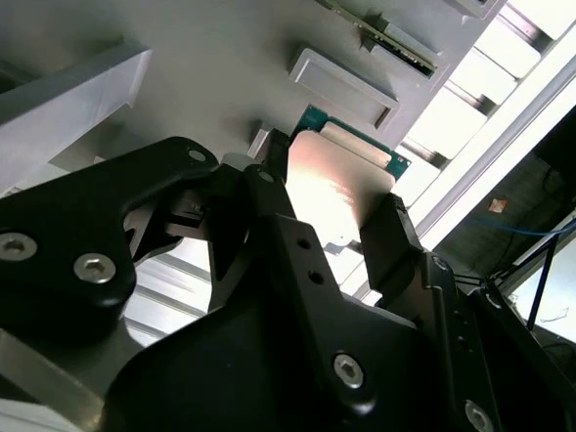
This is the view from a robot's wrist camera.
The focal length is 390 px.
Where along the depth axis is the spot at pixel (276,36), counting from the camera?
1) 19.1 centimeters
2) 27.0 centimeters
1
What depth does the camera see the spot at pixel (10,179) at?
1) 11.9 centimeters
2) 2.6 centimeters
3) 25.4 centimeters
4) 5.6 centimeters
1
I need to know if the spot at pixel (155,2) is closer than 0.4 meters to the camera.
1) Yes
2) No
1
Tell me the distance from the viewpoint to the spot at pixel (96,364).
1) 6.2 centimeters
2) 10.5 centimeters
1
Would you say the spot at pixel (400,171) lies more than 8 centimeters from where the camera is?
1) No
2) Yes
2
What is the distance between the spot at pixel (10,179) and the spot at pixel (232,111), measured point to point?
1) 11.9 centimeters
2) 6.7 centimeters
1
